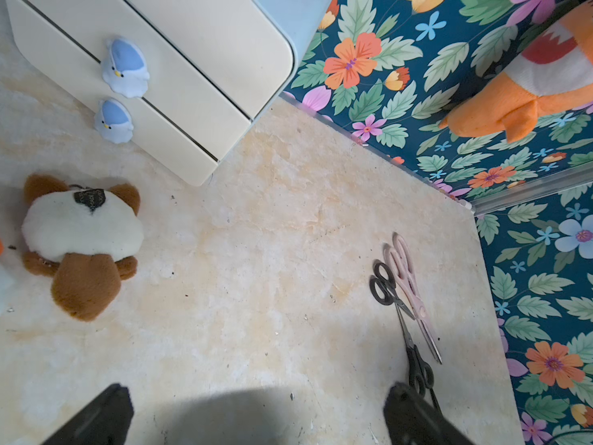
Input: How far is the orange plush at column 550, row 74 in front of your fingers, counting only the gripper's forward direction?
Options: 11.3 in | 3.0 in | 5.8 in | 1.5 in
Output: 11.3 in
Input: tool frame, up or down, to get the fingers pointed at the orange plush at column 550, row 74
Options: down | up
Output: up
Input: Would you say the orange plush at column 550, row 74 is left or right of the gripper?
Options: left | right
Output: right
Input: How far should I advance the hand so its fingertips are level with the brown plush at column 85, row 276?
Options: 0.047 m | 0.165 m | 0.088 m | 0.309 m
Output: 0.088 m
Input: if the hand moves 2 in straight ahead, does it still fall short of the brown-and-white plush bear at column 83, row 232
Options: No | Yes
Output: Yes
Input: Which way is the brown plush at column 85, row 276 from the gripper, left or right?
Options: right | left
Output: left
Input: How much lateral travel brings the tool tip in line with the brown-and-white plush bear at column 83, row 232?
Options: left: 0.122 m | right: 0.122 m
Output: left: 0.122 m
